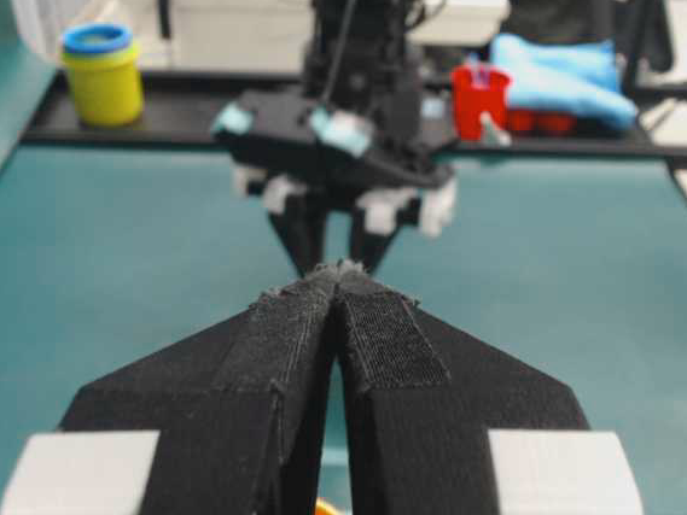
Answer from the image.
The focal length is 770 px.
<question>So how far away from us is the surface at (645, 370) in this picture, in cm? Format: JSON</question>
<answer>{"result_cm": 51.7}</answer>
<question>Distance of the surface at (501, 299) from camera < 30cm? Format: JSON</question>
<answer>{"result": false}</answer>
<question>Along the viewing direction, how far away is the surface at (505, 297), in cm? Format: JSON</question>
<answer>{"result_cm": 56.7}</answer>
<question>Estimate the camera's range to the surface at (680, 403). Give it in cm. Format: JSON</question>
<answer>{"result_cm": 49.6}</answer>
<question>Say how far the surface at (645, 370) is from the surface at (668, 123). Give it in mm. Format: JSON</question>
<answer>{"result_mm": 472}</answer>
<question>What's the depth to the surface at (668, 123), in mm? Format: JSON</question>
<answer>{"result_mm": 891}</answer>
